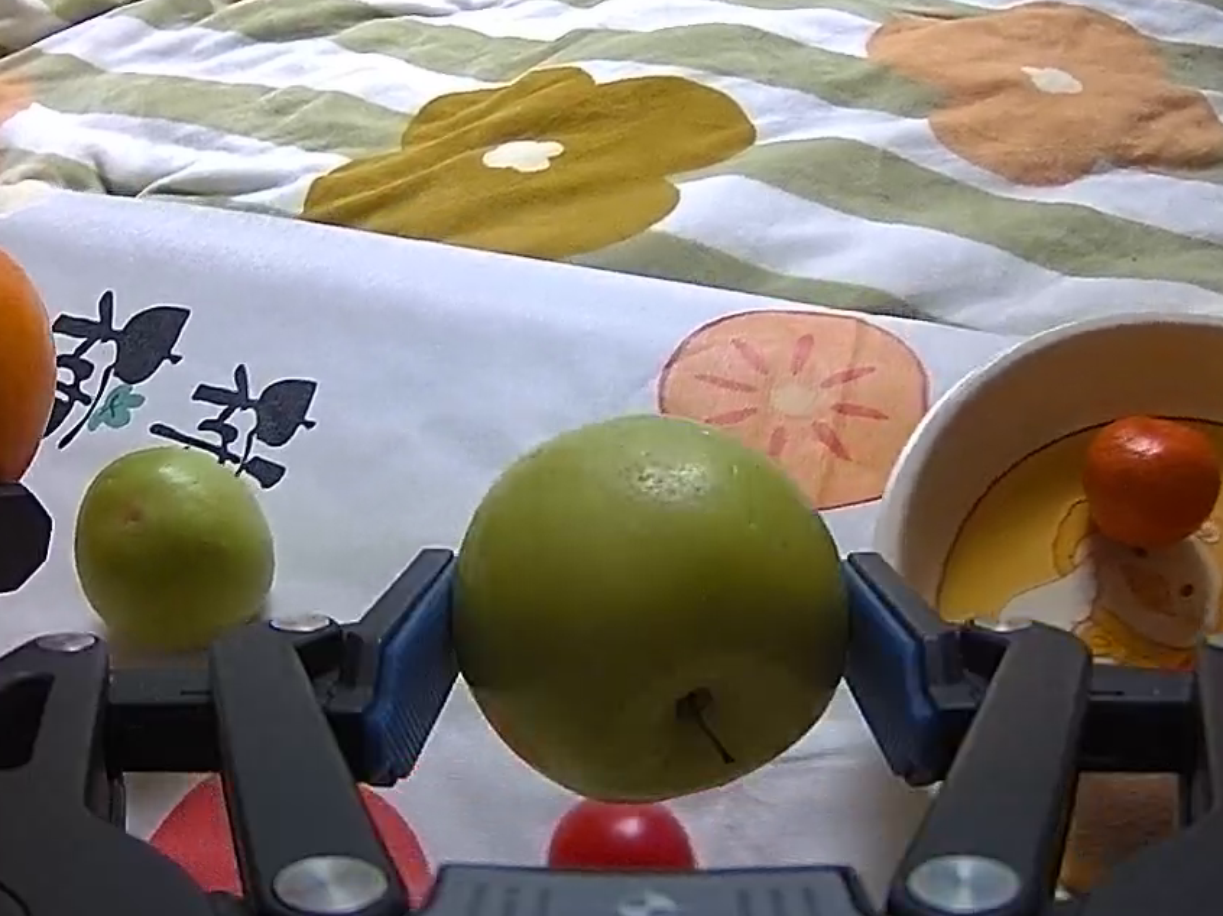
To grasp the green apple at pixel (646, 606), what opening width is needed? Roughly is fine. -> Approximately 5 cm
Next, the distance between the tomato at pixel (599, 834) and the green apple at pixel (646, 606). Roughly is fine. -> Approximately 11 cm
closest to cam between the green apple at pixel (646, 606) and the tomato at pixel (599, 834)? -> The green apple
